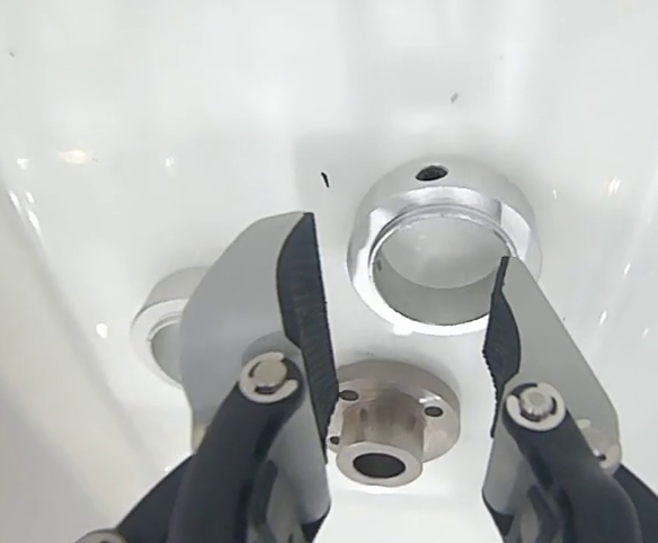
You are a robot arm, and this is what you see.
From the lens, the small flanged metal hub @ <387, 435> is about 0.17 m away.
Of the pair the point at <636, 261> and the point at <172, 320>, the one farther out is the point at <172, 320>.
Of the point at <611, 113> and the point at <572, 408>, the shallower in depth is the point at <572, 408>.
Between the point at <387, 340> and the point at <340, 11>, the nearer to the camera turns out to be the point at <340, 11>.
The 3D distance between the small flanged metal hub @ <387, 435> and the point at <572, 408> comes to 0.10 m.
